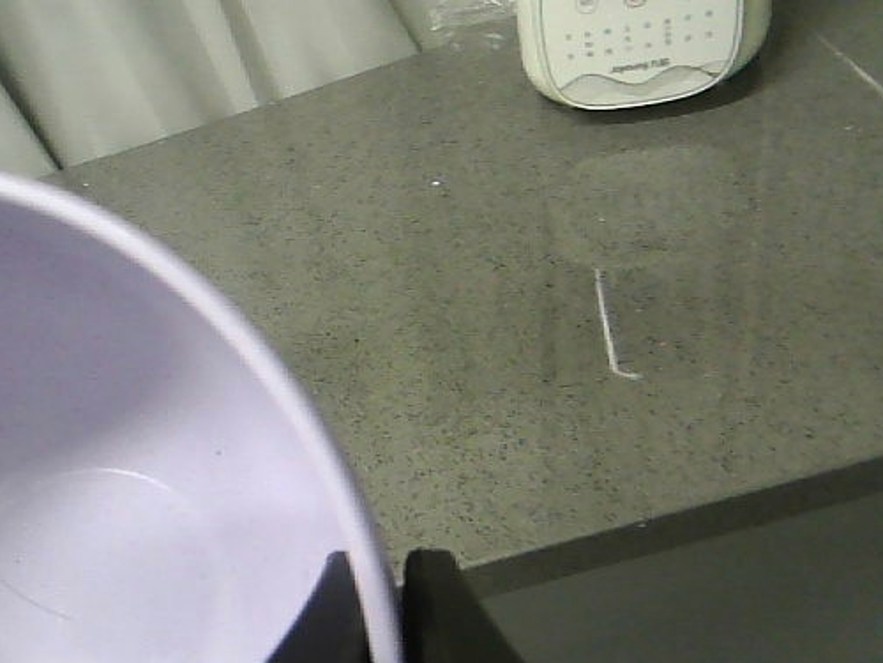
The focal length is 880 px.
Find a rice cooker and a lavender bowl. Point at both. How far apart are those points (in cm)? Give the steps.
Rice cooker: at (641, 45), depth ≈ 69.1 cm
Lavender bowl: at (41, 548), depth ≈ 16.6 cm
Offset across the image ≈ 40.0 cm
Depth offset = 69.1 − 16.6 = 52.5 cm
Total distance = √(offset across the image² + depth offset²) = √(40.0² + 52.5²) = 66.0 cm
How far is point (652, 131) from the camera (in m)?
0.736
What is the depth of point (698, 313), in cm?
58.4
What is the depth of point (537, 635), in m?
0.594
